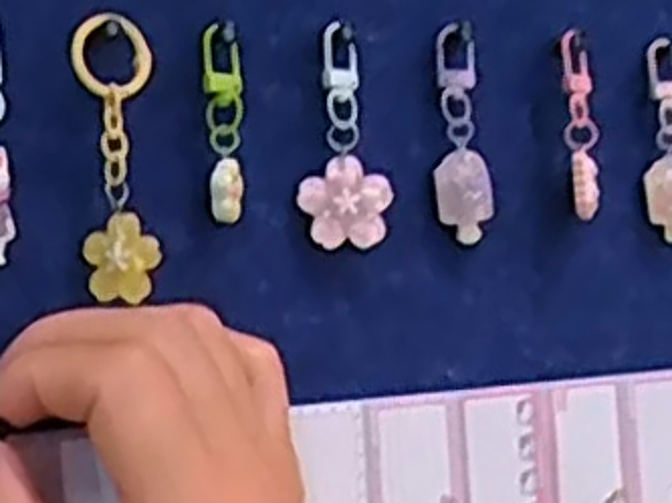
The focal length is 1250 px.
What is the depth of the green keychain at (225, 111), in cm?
36.2
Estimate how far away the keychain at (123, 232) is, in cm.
34.5
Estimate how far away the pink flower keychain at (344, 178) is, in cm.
38.0
